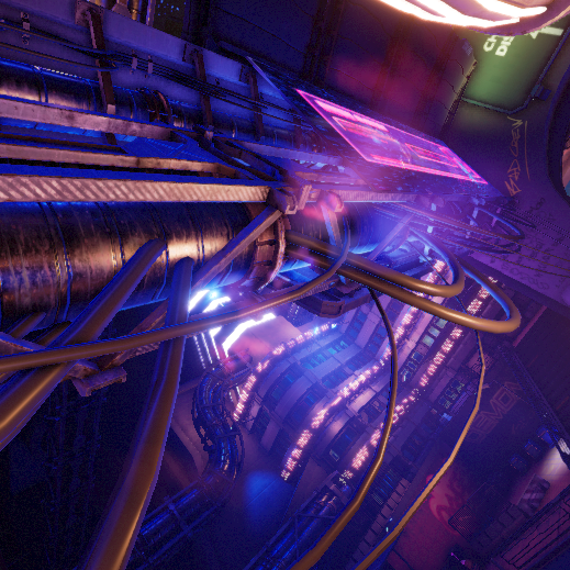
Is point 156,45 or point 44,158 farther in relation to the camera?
point 156,45

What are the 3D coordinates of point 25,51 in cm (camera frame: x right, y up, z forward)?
(-286, 259, 381)

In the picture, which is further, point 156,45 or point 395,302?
point 395,302

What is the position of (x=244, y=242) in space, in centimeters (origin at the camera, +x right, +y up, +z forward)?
(-47, 50, 405)

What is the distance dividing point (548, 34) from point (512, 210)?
974 centimetres

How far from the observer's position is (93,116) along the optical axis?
14.3 ft

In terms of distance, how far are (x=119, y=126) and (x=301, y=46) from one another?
7.00 meters

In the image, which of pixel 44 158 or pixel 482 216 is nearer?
pixel 44 158

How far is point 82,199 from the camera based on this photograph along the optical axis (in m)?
2.69

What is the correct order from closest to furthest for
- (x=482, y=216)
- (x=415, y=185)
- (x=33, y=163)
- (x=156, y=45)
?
1. (x=33, y=163)
2. (x=156, y=45)
3. (x=415, y=185)
4. (x=482, y=216)

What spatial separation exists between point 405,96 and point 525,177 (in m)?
9.49

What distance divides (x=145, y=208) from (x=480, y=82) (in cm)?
2220

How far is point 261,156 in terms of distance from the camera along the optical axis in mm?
5778

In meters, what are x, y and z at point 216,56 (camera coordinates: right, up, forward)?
(-1.45, 4.88, 7.30)

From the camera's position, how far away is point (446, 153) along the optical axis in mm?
15518

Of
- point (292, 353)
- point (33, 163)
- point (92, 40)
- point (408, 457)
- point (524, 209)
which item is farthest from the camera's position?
point (292, 353)

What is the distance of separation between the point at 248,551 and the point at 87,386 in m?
33.5

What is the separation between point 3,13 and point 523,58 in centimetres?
2218

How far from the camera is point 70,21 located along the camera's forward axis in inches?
211

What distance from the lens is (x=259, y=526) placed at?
31516mm

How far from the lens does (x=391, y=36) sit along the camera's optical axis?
39.1 feet

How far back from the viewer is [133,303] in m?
3.93

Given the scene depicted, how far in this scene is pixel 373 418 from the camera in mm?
34634
